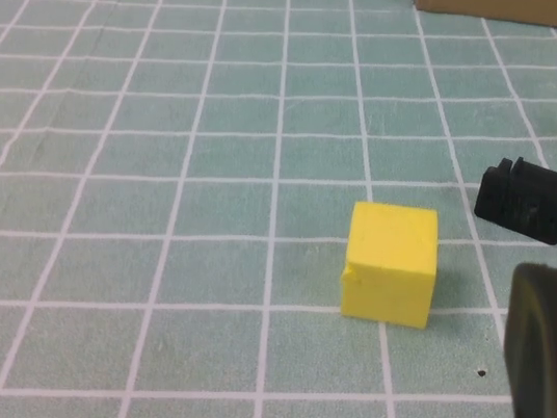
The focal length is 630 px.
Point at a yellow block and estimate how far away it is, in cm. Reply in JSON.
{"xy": [392, 263], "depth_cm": 24.0}
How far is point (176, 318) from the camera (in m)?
0.260
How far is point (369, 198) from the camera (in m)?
0.319
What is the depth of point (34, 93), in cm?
38.4
